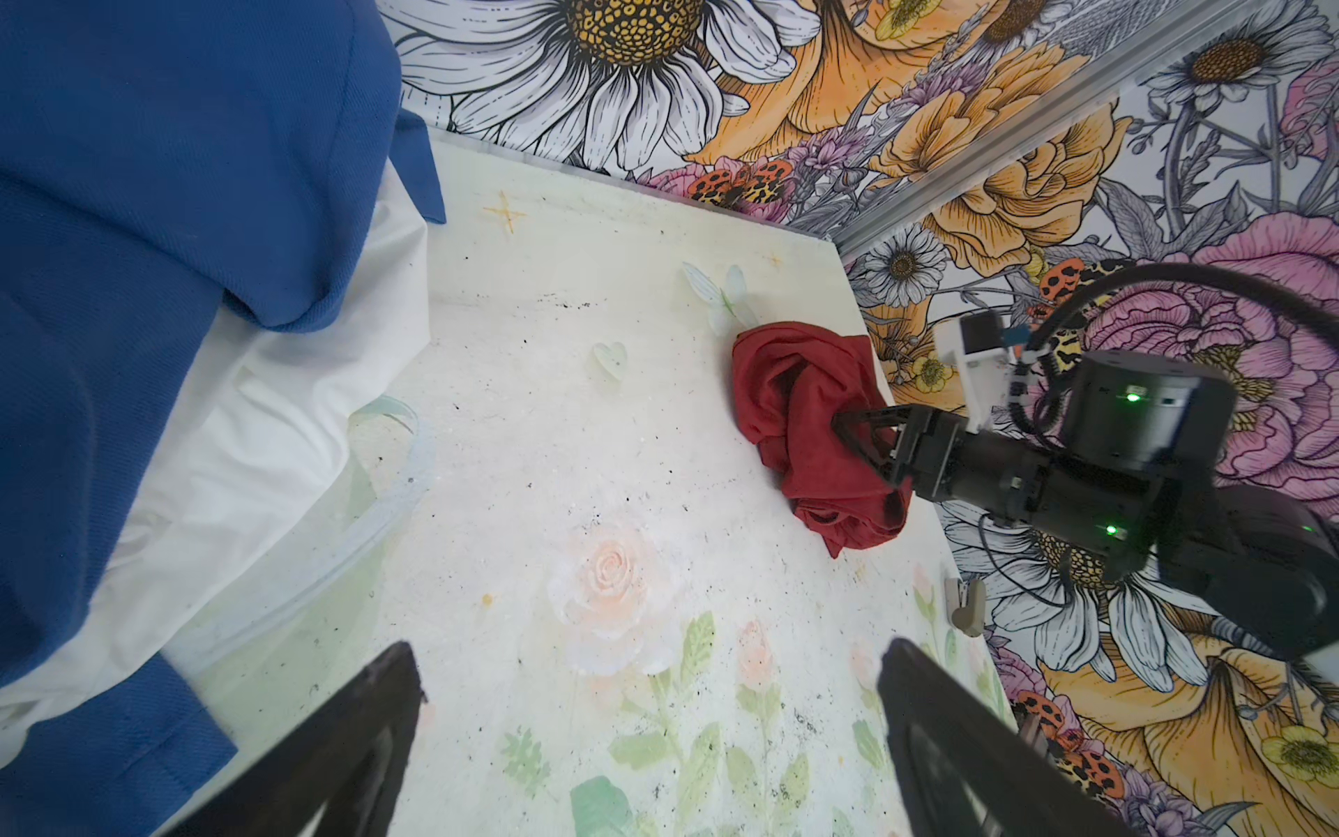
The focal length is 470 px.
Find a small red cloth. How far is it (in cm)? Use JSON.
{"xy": [802, 370], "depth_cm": 46.1}
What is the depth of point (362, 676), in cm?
8.2
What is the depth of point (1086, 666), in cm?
64.7
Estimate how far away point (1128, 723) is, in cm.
62.0
